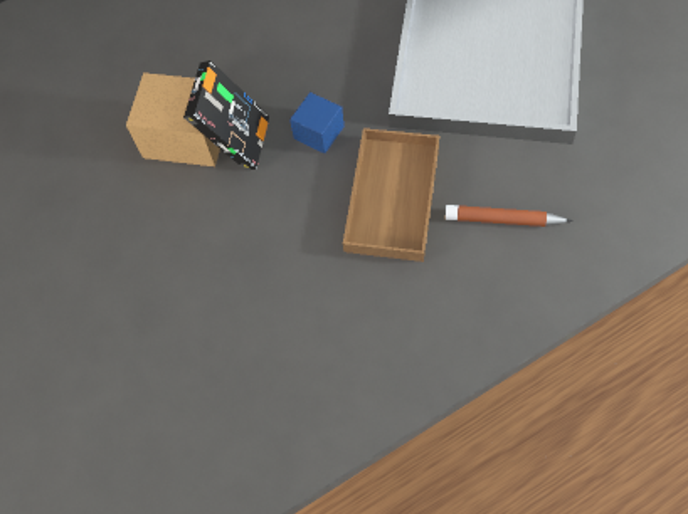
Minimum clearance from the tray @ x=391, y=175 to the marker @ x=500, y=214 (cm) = 1.8
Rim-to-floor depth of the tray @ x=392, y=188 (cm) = 2.1
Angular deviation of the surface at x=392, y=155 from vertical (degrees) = 90
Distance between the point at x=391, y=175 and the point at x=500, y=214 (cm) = 14.5
